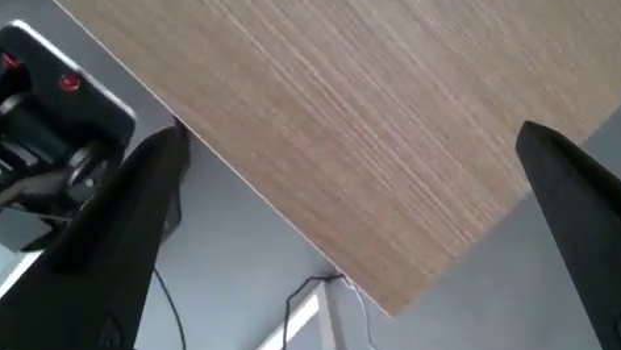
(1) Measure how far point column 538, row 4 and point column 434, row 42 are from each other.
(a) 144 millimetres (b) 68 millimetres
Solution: b
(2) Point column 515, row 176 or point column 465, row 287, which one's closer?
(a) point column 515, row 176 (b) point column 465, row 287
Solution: a
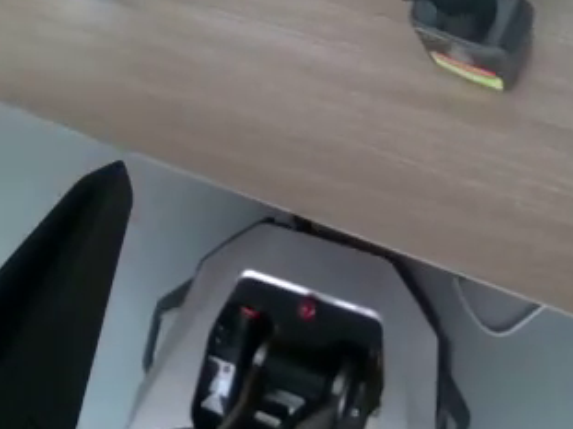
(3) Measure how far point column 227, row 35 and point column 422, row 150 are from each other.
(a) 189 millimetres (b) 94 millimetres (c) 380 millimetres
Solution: a
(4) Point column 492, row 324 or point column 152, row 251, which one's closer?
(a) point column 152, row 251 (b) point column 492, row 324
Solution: b
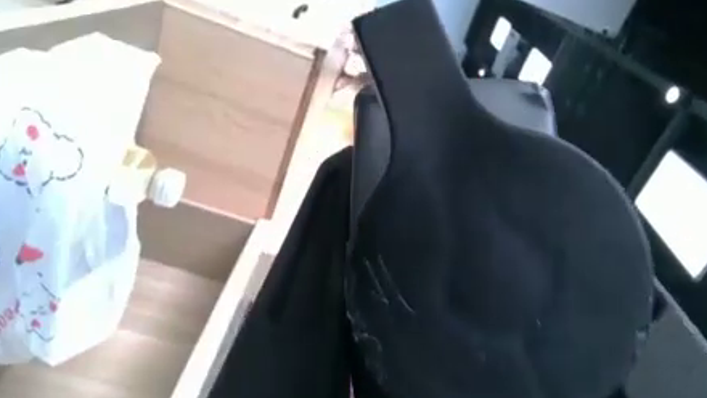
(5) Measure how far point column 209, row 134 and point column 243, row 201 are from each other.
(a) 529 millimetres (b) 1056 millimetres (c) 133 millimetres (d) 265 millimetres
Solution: c
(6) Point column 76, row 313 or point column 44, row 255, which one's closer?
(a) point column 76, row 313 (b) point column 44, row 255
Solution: b
